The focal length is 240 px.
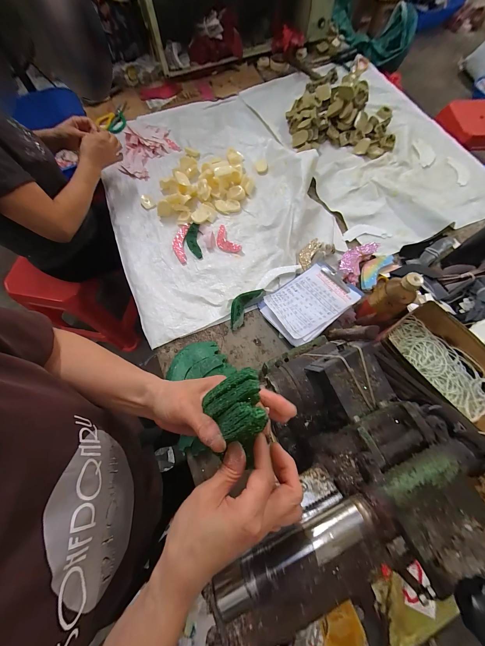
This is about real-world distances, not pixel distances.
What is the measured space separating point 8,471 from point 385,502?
0.335 m

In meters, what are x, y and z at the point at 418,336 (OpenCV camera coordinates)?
(0.362, 0.028, 0.496)

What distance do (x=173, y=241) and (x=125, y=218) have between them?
0.588 ft

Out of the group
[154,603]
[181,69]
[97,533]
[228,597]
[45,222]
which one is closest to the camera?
[154,603]

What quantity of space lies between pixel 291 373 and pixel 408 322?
31.8 centimetres

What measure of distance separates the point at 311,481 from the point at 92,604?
0.775 feet

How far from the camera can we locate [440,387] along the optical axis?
44.5 cm

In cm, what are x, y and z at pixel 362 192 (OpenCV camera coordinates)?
(38.6, -42.0, 77.6)

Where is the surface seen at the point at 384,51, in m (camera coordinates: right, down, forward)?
(1.071, -2.040, 1.813)

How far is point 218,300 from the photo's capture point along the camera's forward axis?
25.04 inches

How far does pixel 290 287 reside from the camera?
2.049ft

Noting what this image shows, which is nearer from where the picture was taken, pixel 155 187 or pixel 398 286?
pixel 398 286

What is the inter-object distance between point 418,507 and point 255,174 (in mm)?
901

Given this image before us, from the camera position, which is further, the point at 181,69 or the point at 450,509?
the point at 181,69

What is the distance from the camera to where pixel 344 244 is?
0.710 metres

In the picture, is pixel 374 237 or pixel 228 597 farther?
pixel 374 237

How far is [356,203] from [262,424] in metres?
0.806

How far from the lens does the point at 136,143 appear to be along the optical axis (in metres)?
0.847

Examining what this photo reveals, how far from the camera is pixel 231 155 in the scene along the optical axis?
0.799 meters

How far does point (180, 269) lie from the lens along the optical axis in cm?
67.4

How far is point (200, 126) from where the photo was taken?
0.846 m

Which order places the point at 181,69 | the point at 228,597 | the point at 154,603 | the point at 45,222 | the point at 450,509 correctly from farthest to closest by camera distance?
1. the point at 181,69
2. the point at 45,222
3. the point at 450,509
4. the point at 228,597
5. the point at 154,603

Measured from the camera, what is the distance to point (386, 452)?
11.56 inches
